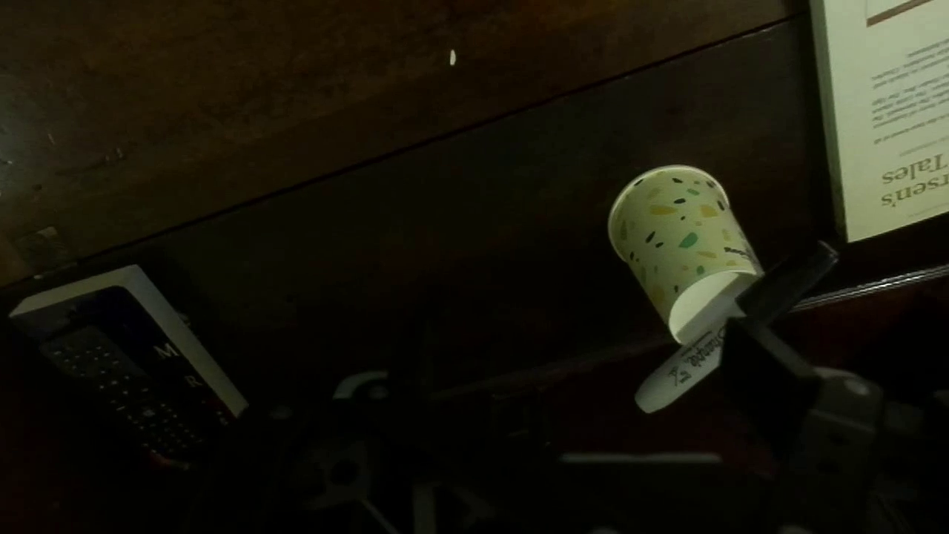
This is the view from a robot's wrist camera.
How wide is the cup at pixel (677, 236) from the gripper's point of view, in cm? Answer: 7.2 cm.
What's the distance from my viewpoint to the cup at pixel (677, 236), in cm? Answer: 32.7 cm.
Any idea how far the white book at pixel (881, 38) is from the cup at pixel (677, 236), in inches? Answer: 6.2 in.
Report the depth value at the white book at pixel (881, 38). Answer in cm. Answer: 31.0 cm.
